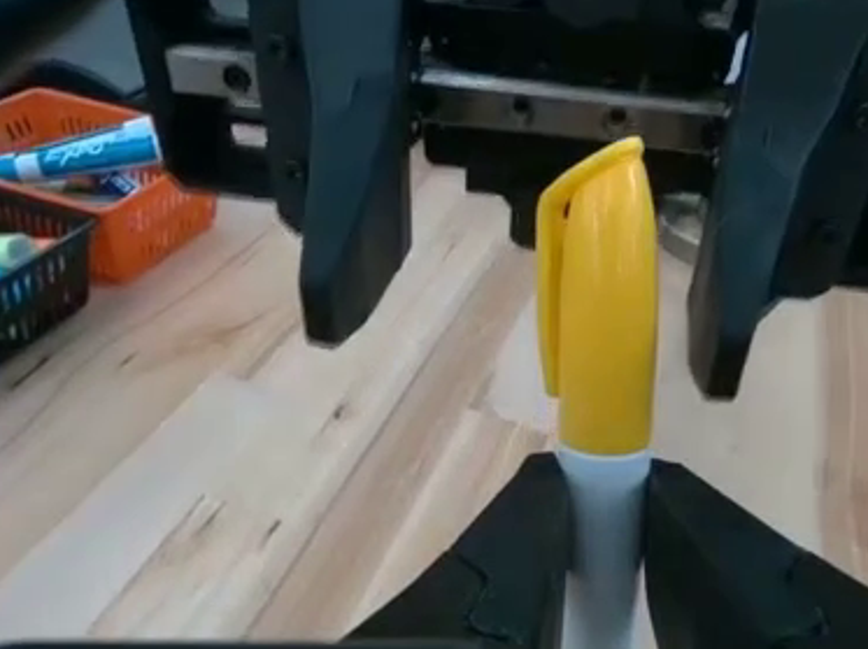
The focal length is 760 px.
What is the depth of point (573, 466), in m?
0.098
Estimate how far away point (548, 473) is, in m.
0.099
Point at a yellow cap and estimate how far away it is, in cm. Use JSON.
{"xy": [596, 224], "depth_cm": 9.1}
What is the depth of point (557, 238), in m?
0.095
